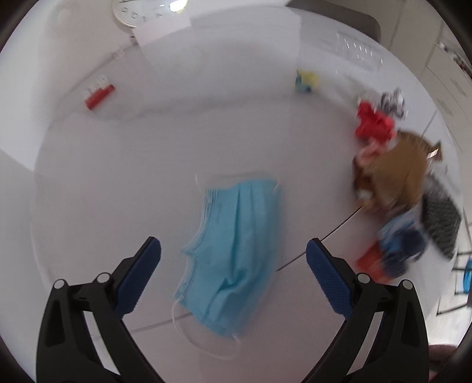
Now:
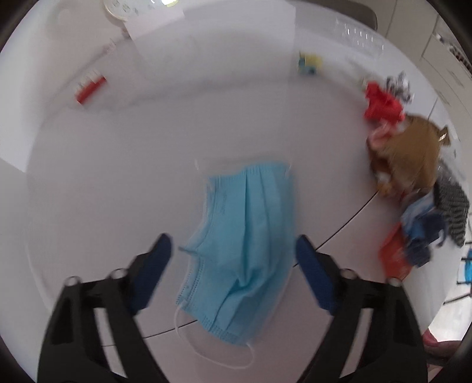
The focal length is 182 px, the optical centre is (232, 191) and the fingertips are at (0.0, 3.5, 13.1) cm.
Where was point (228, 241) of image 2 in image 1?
[219, 246]
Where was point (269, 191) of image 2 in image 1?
[257, 205]
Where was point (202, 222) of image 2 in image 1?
[199, 229]
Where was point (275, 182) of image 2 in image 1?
[263, 197]
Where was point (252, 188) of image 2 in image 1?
[243, 202]
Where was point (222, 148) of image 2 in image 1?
[220, 164]
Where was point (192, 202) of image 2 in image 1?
[190, 212]
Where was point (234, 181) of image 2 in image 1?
[228, 195]
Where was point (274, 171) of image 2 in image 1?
[263, 187]
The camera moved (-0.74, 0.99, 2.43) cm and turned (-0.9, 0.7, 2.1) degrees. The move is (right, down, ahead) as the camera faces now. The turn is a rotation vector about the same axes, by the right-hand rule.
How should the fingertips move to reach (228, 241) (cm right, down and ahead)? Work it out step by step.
Same point in image 1: (219, 246)
Lens distortion: small
Without the rotation = (219, 246) rotated by (0.9, -0.7, -2.1) degrees = (219, 243)
Parallax in x = 219 - 228 = -9 px, too small to triangulate
Depth by eye: about 11.8 cm
Right of the camera = (x - centre x) * depth / focal length = (228 - 232) * 11.8 / 182 = -0.3 cm
Down from the camera = (y - centre y) * depth / focal length = (241 - 191) * 11.8 / 182 = 3.2 cm
Offset = (right, down, depth) - fingertips = (-0.3, 3.2, 11.8) - (0.0, 3.5, 13.1) = (-0.3, -0.3, -1.3) cm
Would closing now pinch that exact spot? yes
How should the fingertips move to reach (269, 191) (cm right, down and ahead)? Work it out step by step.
Same point in image 1: (257, 205)
Lens distortion: small
Without the rotation = (257, 205) rotated by (0.9, -0.7, -2.1) degrees = (255, 201)
Parallax in x = 255 - 269 = -14 px
Pixels from centre = 255 - 232 = 23 px
Depth = (focal length * move right - pixels from centre * move ahead) / parallax = (182 * (-0.74) - 23 * 2.43) / (-14) = (-134.68 - 55.89) / (-14) = -190.57 / (-14) = 13.6 cm
Right of the camera = (x - centre x) * depth / focal length = (269 - 232) * 13.6 / 182 = 2.8 cm
Down from the camera = (y - centre y) * depth / focal length = (191 - 191) * 13.6 / 182 = 0.0 cm
Offset = (right, down, depth) - fingertips = (2.8, 0.0, 13.6) - (0.0, 3.5, 13.1) = (2.8, -3.5, 0.5) cm
Would closing now pinch that exact spot? no
